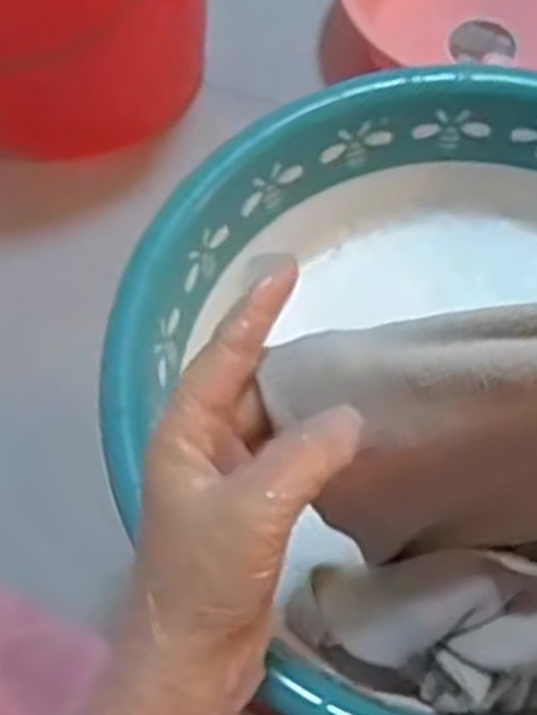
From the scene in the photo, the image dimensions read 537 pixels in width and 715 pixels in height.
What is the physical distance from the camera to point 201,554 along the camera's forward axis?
1.061 ft

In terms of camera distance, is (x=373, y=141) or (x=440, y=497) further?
(x=373, y=141)

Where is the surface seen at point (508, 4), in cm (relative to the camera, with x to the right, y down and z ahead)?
(25.4, -37.2, 106.4)

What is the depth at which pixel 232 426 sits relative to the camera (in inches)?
14.79

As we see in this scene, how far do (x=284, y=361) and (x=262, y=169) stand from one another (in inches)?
8.07

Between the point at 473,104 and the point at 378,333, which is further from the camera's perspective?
the point at 473,104

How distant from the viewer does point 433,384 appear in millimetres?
363

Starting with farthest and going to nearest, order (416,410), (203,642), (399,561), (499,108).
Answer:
1. (499,108)
2. (399,561)
3. (416,410)
4. (203,642)

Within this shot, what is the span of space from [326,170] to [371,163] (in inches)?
1.13

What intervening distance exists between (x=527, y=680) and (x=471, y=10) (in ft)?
2.645

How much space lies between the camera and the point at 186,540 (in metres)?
0.330

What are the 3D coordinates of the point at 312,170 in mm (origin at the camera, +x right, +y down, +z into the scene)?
(26, -107, 582)

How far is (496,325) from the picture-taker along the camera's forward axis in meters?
0.366

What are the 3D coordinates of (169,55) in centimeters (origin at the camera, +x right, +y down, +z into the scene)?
(-9.7, -29.8, 101.1)

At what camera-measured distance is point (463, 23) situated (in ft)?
3.509

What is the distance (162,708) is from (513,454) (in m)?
0.164

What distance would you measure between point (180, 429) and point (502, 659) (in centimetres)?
19.3

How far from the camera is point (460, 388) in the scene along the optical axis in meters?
0.364

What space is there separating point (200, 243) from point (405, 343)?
208 millimetres

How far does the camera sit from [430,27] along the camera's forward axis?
41.34 inches

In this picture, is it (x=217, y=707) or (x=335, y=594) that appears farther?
(x=335, y=594)

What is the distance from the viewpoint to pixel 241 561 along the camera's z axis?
12.63 inches

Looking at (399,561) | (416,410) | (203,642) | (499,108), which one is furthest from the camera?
(499,108)
